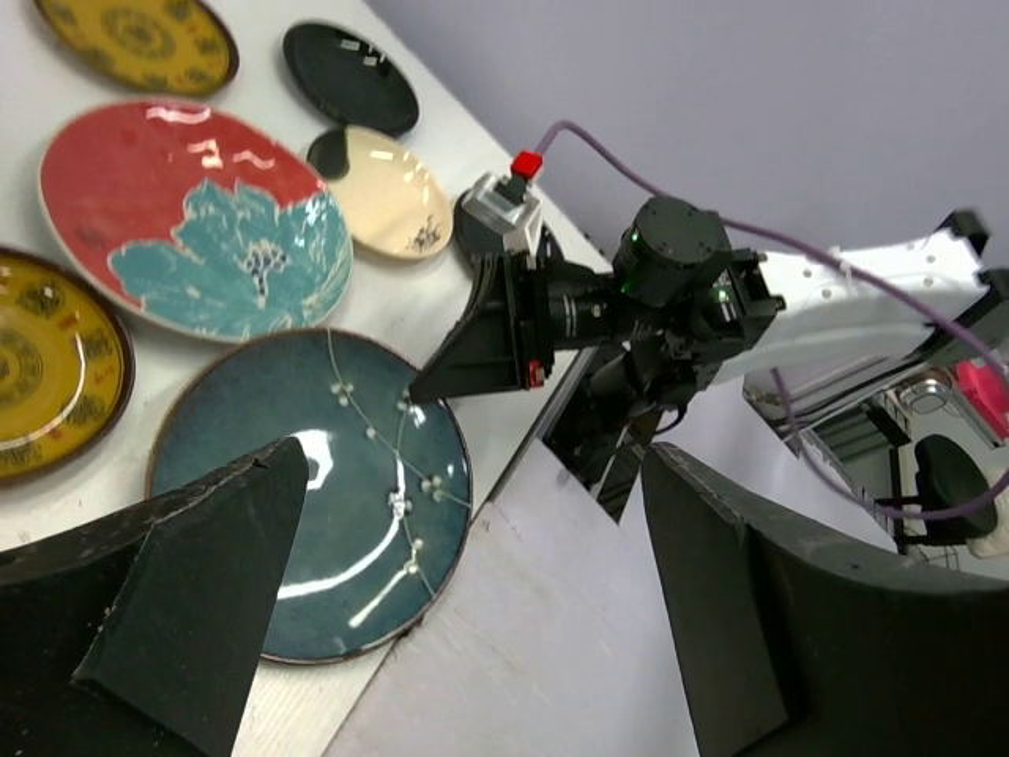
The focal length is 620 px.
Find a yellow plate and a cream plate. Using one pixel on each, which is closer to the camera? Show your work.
Yellow plate: pixel (160, 46), depth ≈ 51.9 cm
Cream plate: pixel (394, 204), depth ≈ 60.8 cm
Comparison: 51.9 < 60.8
Closer to the camera: yellow plate
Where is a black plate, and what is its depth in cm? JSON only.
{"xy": [341, 71], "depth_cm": 64.4}
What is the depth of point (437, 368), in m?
0.444
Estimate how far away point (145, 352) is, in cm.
40.1
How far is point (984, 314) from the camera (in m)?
0.489
